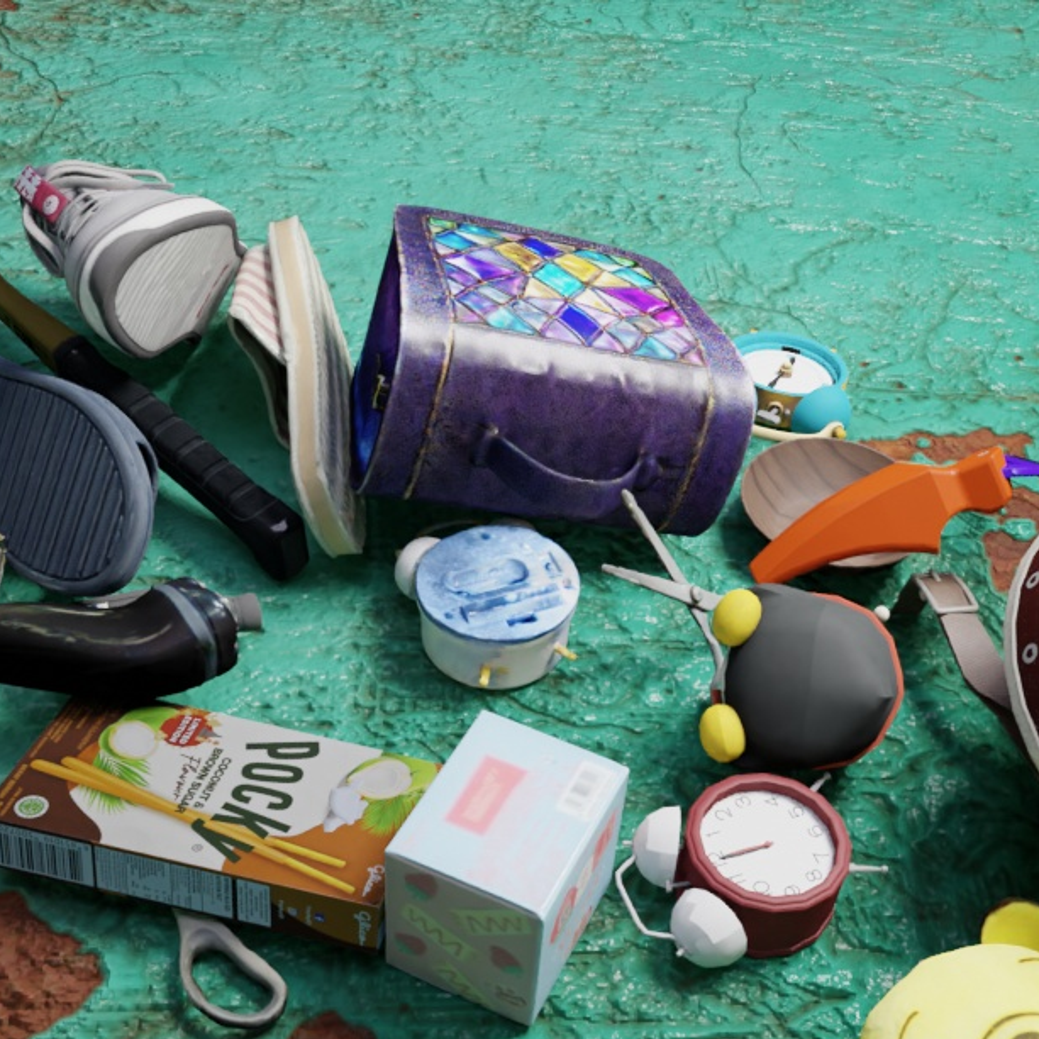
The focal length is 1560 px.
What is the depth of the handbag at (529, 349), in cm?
89.7
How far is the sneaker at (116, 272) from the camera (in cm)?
89.9
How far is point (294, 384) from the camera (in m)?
0.904
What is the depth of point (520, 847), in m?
0.676
